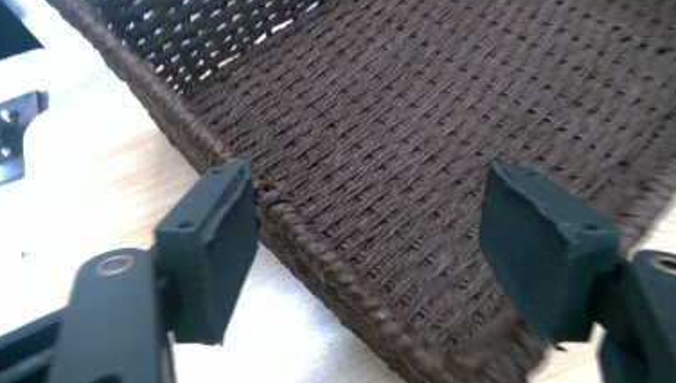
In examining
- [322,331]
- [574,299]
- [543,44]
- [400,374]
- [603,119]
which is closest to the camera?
[574,299]

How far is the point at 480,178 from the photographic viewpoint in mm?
244

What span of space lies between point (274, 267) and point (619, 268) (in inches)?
7.47

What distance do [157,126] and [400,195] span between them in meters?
0.19

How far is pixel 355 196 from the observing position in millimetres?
248

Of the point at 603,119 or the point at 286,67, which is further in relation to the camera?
the point at 286,67

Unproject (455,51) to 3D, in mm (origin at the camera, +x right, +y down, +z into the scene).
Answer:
(90, -107, 295)

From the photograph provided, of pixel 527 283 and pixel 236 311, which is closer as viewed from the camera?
pixel 527 283

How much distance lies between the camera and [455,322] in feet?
0.68

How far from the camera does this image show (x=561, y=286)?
0.07m

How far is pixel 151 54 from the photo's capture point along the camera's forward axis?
10.85 inches

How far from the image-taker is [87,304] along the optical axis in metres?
0.06

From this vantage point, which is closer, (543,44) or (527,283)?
(527,283)

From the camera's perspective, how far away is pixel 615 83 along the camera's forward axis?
0.868 ft

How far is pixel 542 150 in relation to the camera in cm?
24.8

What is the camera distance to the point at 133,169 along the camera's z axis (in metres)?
0.28

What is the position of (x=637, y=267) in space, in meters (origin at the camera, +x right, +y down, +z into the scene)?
(0.053, 0.013, 0.068)

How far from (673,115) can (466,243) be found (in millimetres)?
165

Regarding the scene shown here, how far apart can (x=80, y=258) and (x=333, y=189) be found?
0.551 ft

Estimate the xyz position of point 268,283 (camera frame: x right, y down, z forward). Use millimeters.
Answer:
(-41, 54, 232)

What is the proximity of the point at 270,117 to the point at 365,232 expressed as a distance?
0.11 metres

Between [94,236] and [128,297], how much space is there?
230 mm

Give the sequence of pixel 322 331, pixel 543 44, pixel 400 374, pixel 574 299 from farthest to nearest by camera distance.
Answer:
pixel 543 44
pixel 322 331
pixel 400 374
pixel 574 299
